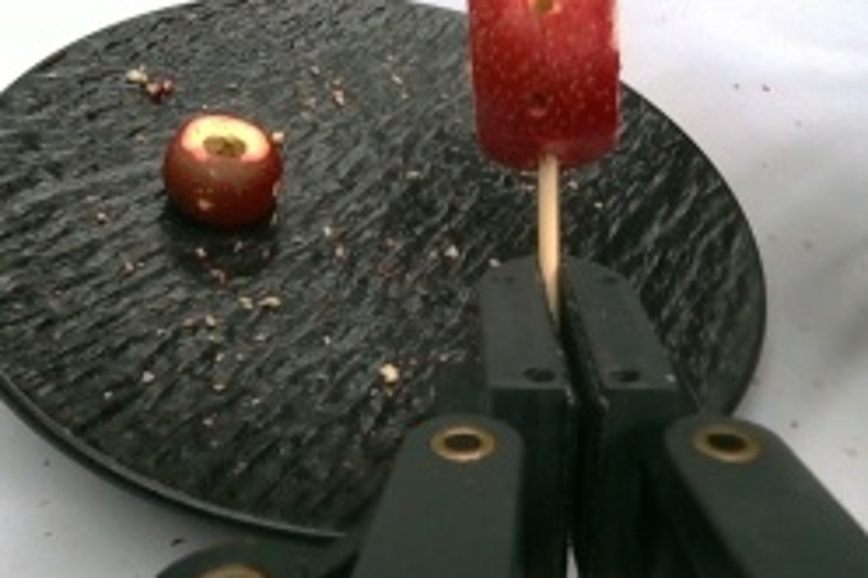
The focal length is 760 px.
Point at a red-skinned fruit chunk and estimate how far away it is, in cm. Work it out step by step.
Pixel: (225, 162)
Endpoints: (164, 157), (277, 182)
Apparent span = √((277 - 164)² + (182 - 157)²) = 116 px
Actual span ≈ 2.8 cm
Distance = focal length · actual span / apparent span = 760 · 2.8 / 116 = 18.3 cm
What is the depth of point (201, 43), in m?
0.242
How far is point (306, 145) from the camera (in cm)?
22.9
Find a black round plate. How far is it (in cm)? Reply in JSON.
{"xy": [183, 341], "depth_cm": 16.7}
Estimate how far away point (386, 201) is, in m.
0.219
